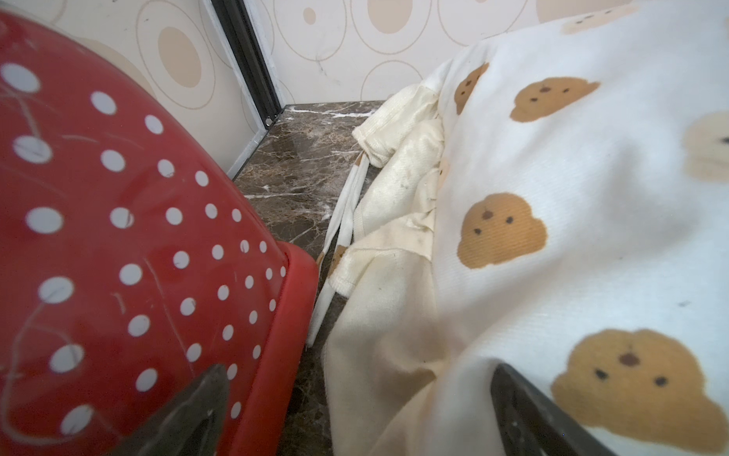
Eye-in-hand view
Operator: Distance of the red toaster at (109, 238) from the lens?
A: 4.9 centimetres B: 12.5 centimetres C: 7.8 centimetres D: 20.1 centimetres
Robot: C
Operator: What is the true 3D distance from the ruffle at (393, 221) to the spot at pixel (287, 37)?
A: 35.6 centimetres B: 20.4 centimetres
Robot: A
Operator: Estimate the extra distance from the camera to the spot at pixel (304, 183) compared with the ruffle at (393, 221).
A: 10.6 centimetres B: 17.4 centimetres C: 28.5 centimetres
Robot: A
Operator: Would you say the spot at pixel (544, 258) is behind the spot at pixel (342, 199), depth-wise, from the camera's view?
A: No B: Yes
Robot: A
